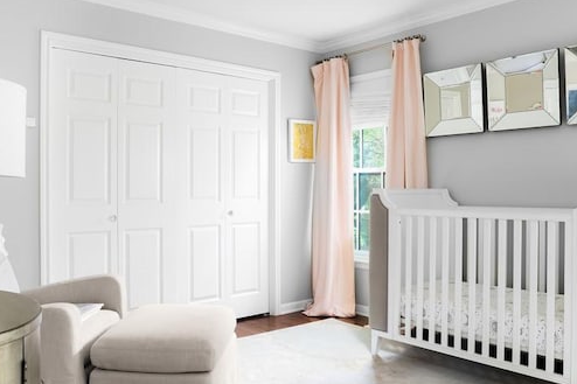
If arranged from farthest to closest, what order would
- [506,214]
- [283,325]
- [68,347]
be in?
[283,325] > [506,214] > [68,347]

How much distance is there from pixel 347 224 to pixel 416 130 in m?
1.03

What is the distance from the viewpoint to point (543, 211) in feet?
8.53

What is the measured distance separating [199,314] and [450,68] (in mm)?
2470

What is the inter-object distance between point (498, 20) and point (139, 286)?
10.0 ft

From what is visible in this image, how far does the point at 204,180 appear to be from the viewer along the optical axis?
4.07m

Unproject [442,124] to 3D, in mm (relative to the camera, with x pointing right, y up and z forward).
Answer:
(1094, 483, 3743)

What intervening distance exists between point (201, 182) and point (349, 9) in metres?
1.69

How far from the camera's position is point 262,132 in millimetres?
4429

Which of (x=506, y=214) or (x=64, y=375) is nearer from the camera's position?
(x=64, y=375)

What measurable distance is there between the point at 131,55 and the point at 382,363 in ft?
8.58

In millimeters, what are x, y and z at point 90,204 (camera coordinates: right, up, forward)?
(-1313, -85, 3487)

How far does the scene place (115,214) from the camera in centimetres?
360

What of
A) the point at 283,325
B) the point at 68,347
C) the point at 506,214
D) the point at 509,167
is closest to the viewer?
the point at 68,347

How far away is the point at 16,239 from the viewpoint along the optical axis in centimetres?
316

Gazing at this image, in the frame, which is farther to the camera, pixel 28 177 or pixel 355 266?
pixel 355 266

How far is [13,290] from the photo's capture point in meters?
2.49

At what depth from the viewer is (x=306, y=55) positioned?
465 centimetres

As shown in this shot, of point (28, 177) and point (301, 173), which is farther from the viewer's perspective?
point (301, 173)

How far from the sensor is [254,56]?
4305 mm

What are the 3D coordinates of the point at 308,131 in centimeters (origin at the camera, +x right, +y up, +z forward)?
(18, 54, 466)

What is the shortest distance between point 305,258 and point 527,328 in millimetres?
2296

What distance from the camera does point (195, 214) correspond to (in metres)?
4.02
